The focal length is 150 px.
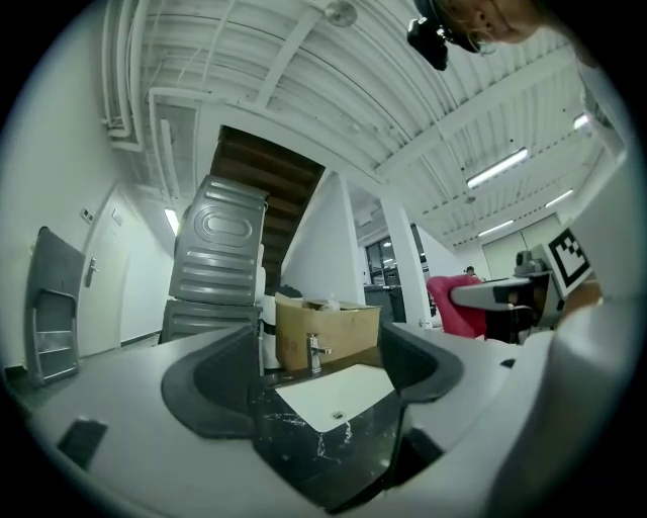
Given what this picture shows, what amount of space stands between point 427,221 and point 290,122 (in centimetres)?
358.4

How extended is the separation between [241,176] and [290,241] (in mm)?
1116

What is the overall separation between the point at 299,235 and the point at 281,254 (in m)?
0.435

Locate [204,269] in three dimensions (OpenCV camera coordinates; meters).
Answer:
(-0.629, 0.083, 0.708)

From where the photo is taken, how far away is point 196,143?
1.088m

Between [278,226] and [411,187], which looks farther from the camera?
[411,187]

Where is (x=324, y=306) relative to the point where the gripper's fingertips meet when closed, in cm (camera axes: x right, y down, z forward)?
(1.1, 27.3, 82.3)

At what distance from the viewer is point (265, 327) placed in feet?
4.518

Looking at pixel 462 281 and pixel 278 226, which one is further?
pixel 278 226

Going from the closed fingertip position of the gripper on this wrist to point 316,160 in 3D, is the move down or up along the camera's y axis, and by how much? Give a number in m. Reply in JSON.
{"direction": "up", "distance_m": 1.112}

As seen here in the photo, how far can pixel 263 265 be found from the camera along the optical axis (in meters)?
2.489

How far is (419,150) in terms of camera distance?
1.457 meters

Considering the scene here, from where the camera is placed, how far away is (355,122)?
4.430 ft

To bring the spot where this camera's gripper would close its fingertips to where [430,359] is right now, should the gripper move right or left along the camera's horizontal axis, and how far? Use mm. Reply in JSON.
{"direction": "right", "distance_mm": 33}

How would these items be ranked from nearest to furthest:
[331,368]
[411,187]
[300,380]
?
[300,380] → [331,368] → [411,187]

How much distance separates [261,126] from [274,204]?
0.927m

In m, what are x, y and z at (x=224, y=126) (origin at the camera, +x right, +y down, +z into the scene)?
(-0.951, -1.266, 1.094)

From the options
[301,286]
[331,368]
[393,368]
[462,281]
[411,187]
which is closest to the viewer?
[393,368]

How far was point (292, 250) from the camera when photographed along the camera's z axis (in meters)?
2.444

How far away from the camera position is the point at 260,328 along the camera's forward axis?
0.828 m

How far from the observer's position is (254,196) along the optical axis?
1021 millimetres

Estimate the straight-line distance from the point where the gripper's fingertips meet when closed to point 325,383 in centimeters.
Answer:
56.9

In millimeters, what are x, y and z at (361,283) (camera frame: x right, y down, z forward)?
(363, 264, 1329)

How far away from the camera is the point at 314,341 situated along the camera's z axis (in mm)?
631

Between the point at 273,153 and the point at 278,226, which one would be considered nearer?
the point at 273,153

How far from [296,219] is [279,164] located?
77.6cm

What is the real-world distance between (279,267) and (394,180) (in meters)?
2.433
